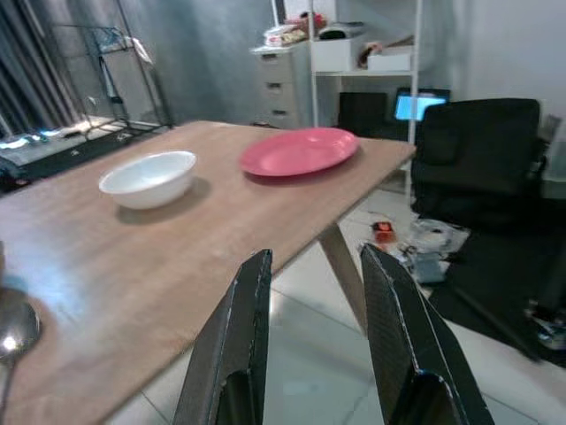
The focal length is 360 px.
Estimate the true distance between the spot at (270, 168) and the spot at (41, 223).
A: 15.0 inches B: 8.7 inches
A
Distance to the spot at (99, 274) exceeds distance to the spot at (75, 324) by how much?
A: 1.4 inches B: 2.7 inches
B
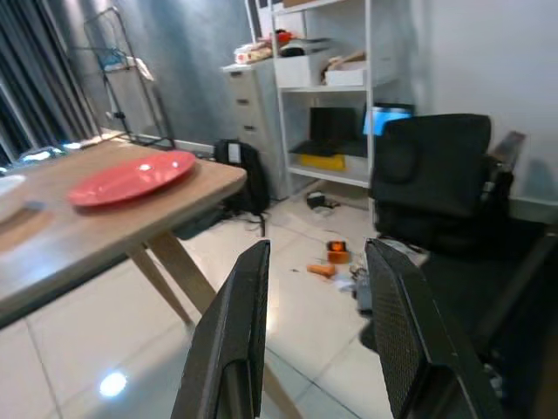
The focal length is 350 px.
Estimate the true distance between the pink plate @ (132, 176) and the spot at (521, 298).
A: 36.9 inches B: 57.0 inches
A
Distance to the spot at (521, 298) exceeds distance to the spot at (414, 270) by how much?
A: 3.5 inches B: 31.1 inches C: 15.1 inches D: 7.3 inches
B
